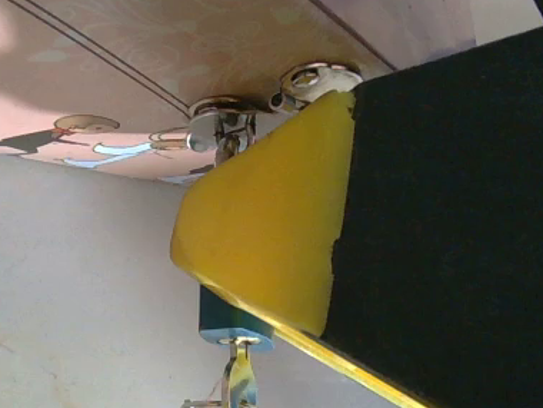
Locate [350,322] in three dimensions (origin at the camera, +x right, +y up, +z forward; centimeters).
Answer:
(1.0, -1.6, 7.4)

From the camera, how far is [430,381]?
67 millimetres

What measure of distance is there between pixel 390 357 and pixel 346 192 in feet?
0.079

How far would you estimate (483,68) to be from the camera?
3.00 inches

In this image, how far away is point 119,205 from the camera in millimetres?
161

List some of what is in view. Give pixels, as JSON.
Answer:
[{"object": "silvery key", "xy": [239, 394]}]

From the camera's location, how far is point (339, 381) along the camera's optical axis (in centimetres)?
25.5

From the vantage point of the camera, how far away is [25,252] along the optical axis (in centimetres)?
13.1

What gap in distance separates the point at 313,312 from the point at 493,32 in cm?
57.9

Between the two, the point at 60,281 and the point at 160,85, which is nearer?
the point at 160,85

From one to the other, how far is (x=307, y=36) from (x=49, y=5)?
0.040 m

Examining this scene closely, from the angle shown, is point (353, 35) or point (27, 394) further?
point (27, 394)

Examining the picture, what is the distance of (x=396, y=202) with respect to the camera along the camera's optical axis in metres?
0.076

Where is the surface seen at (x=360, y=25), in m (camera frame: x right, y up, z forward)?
(0.016, 0.031, 0.104)

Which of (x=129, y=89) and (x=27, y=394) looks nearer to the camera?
(x=129, y=89)

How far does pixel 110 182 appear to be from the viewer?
16.0cm

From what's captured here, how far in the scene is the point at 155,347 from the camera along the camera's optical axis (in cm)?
16.1
